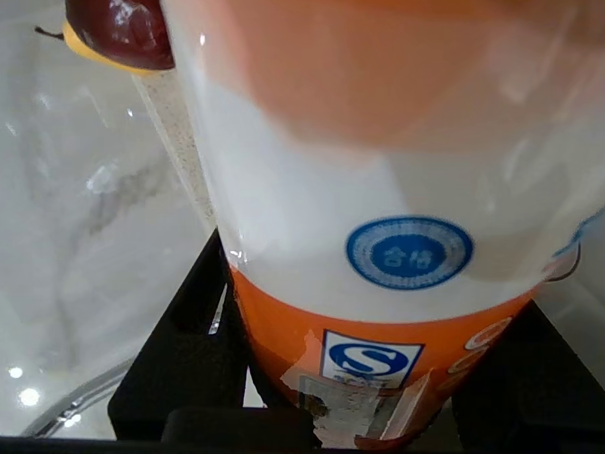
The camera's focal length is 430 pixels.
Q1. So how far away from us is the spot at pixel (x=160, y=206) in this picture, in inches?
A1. 19.8

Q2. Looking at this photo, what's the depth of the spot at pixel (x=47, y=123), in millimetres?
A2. 445

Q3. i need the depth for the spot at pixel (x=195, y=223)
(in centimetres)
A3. 52.3

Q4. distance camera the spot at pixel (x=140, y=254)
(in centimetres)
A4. 50.3

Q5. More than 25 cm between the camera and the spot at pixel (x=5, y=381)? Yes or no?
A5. Yes.

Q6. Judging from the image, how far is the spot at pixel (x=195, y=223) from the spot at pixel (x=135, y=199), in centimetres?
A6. 7.4

